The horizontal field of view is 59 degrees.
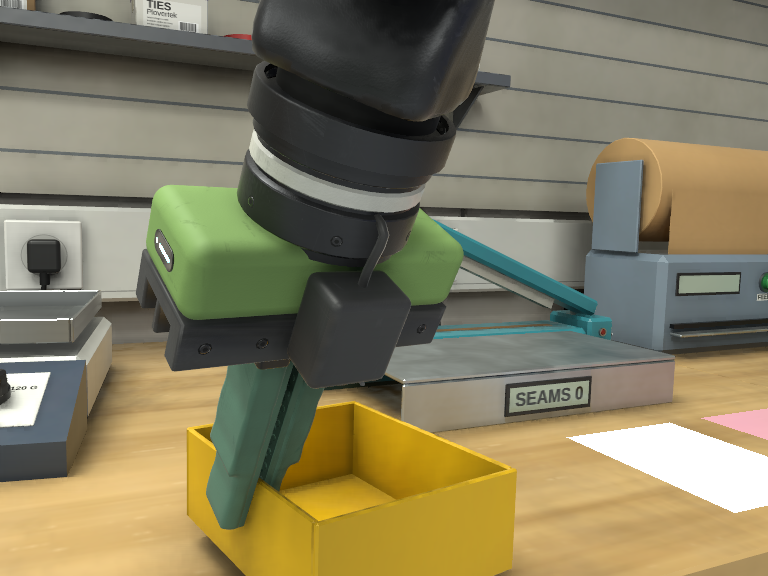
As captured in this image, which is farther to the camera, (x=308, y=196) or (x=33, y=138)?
(x=33, y=138)

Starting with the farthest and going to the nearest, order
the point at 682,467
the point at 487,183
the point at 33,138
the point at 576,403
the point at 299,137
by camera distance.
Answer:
the point at 487,183
the point at 33,138
the point at 576,403
the point at 682,467
the point at 299,137

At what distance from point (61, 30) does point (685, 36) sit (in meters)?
1.10

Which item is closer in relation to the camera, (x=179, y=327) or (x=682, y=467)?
(x=179, y=327)

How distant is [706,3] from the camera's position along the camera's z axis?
4.333ft

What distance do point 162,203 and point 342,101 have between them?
2.80 inches

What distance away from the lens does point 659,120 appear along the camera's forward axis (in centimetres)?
130.0

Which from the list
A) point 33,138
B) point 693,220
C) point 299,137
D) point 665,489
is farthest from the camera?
point 693,220

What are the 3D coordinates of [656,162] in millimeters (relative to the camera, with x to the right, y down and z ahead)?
(374, -172, 939)

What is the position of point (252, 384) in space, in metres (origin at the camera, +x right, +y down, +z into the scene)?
(-0.051, 0.037, 0.265)

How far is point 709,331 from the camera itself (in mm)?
955

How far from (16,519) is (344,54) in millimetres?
351

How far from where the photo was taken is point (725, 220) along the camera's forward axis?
0.99 metres

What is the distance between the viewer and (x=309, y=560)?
265mm

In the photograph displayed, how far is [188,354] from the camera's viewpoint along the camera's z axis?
223 mm

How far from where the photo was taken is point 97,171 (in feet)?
2.93

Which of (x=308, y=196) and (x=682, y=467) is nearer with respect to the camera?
(x=308, y=196)

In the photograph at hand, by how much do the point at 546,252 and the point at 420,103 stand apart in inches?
39.37

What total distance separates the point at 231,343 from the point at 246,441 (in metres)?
0.07

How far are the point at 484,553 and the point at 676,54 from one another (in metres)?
1.25

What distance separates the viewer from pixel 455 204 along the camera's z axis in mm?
1128

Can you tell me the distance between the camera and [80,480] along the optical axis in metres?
0.46

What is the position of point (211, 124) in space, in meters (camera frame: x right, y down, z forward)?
(-0.239, -0.227, 0.948)
